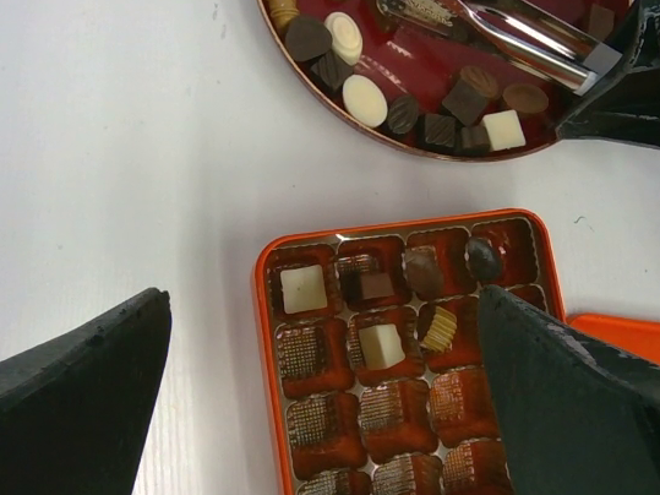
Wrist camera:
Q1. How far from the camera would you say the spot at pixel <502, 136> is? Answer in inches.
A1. 14.8

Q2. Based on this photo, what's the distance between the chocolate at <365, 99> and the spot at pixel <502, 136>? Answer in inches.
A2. 4.0

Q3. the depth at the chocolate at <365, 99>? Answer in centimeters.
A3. 35.9

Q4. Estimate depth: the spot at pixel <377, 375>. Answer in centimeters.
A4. 33.0

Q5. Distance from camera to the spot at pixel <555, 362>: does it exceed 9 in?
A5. No

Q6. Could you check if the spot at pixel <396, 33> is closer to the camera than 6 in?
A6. No

